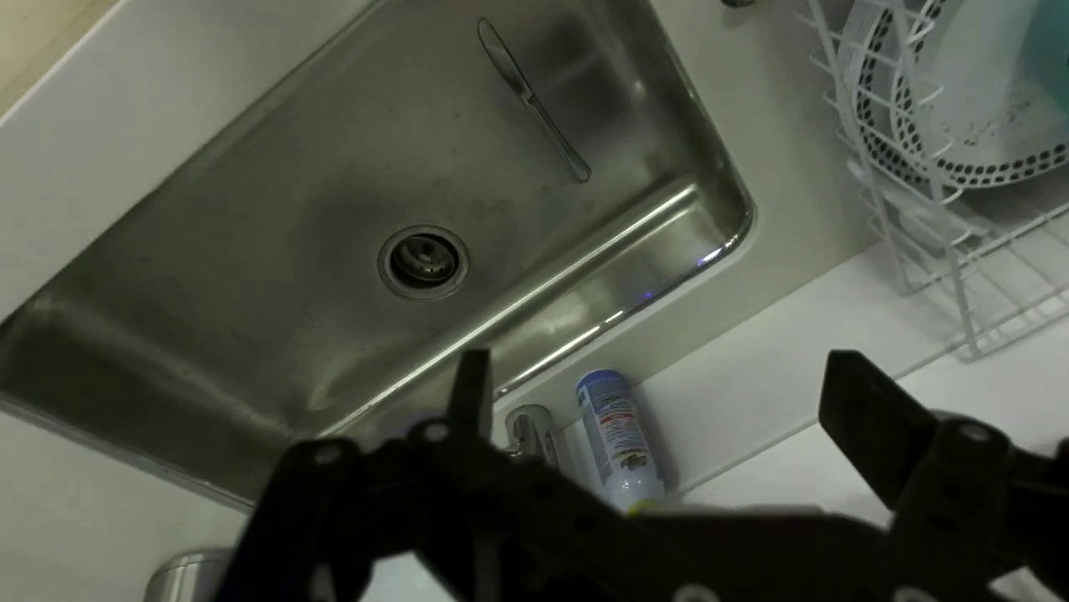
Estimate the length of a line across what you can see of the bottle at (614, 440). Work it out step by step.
Actual span ≈ 6.3 cm
Edge pixels: (592, 449), (642, 431)
Apparent span = √((642 − 592)² + (449 − 431)²) = 53 px
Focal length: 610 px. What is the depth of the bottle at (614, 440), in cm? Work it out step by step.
Distance = focal length × actual span ÷ apparent span = 610 × 6.3 ÷ 53 = 72.5 cm
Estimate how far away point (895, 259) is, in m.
0.660
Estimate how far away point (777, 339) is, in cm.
75.9
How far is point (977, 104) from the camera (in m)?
0.558
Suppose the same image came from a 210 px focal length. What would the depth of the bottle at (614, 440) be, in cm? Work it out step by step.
Distance = focal length × actual span ÷ apparent span = 210 × 6.3 ÷ 53 = 25.0 cm
